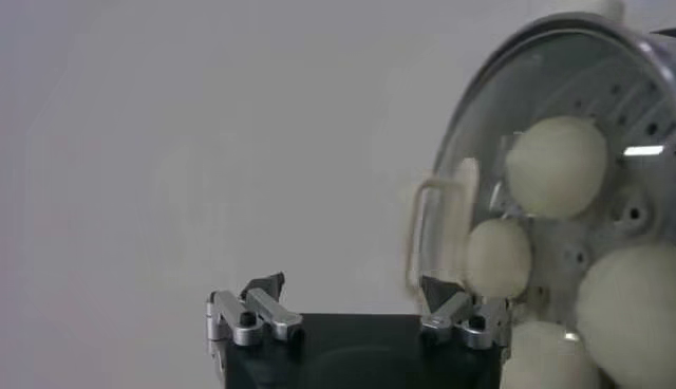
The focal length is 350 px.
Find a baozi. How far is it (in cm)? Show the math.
Pixel: (557, 165)
Opposite edges: (556, 117), (556, 218)
Span in pixels = 218 - 117 = 101 px
Real span ≈ 7.5 cm
Distance from the camera = focal length × real span / span in pixels = 350 × 7.5 / 101 = 26.0 cm
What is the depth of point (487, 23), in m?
0.522
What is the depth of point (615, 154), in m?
0.234
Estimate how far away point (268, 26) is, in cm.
48.9
